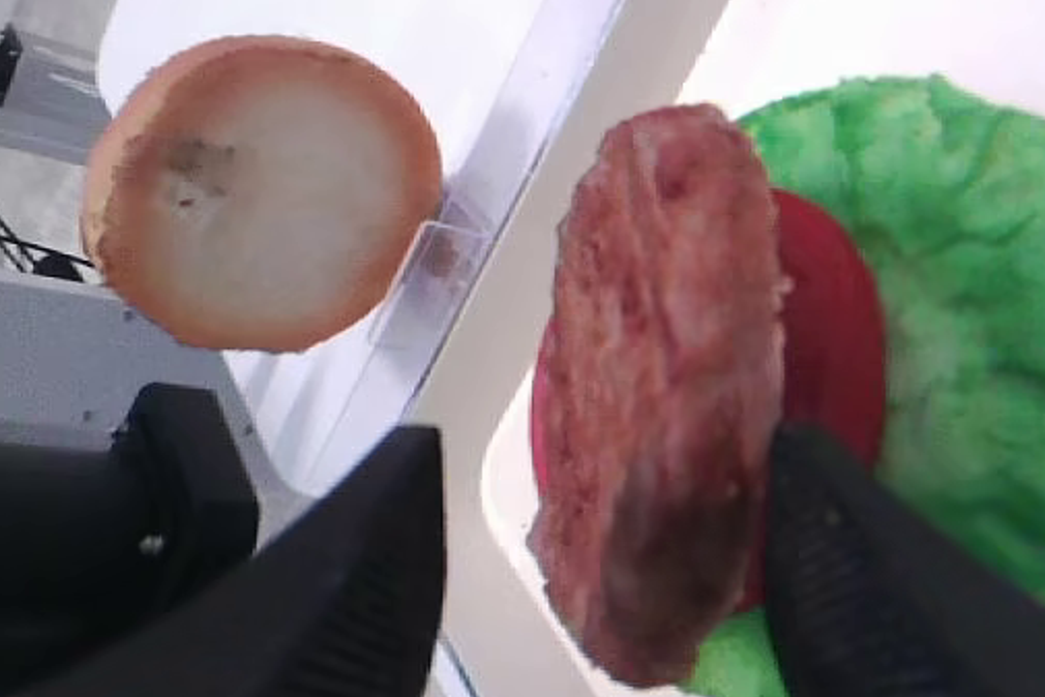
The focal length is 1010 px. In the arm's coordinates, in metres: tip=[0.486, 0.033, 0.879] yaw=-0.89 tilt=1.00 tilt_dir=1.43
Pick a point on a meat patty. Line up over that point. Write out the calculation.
Meat patty: at (663, 354)
Where the gripper would land: (621, 562)
Error right in the picture ≈ 0.010 m
Error up in the picture ≈ 0.024 m
Picture right, in the arm's axes = (cos(yaw), sin(yaw)) = (cos(-0.89), sin(-0.89)) = (0.629, -0.777)
Picture up, in the arm's axes = (-sin(yaw), cos(yaw)) = (0.777, 0.629)
Move = error right × picture right + error up × picture up = 0.010 × (0.629, -0.777) + 0.024 × (0.777, 0.629) = (0.025, 0.007) m
Target = tip + move = (0.486, 0.033) + (0.025, 0.007) = (0.511, 0.040) m
Length of the move = √(0.025² + 0.007²) = 0.026 m
Already lined up (within 0.02 m)? 0.026 ≥ 0.02, so no
